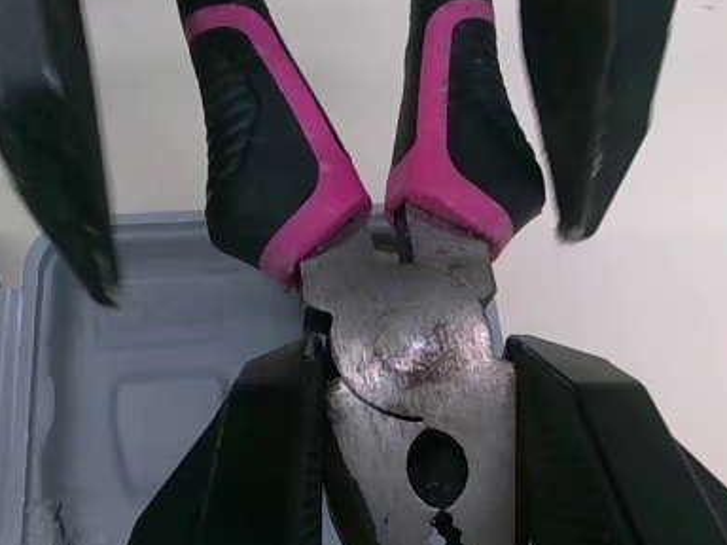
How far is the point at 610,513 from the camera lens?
0.062 meters

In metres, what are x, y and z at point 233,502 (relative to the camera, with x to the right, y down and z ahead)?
(-0.012, 0.020, 0.065)

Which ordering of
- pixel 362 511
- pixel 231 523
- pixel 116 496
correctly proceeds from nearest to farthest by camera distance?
pixel 231 523 < pixel 362 511 < pixel 116 496

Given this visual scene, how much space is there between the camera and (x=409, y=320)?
9.2 centimetres

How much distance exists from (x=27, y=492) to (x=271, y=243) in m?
0.117

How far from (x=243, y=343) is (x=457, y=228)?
114 mm

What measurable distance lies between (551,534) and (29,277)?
0.158 meters

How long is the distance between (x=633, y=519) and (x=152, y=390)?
0.152 metres

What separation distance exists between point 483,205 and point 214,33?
4.6 cm

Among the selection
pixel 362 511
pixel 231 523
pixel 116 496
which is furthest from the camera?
pixel 116 496

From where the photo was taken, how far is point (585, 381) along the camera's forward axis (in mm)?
75

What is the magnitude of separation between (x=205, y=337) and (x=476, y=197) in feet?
0.391

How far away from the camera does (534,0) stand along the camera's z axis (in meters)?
0.100

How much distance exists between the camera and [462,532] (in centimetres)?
8.6

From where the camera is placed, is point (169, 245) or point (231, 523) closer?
point (231, 523)

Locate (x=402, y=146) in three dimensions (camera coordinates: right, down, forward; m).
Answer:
(0.005, -0.018, 0.105)

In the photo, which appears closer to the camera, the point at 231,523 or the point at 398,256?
the point at 231,523

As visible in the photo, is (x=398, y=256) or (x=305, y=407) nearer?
(x=305, y=407)

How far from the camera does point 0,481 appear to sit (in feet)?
0.562

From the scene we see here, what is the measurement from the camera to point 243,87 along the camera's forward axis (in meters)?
0.102

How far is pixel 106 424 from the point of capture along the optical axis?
18.5cm

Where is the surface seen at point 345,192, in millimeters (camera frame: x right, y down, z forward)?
(-2, -10, 97)

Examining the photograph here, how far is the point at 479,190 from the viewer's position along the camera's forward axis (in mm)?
100
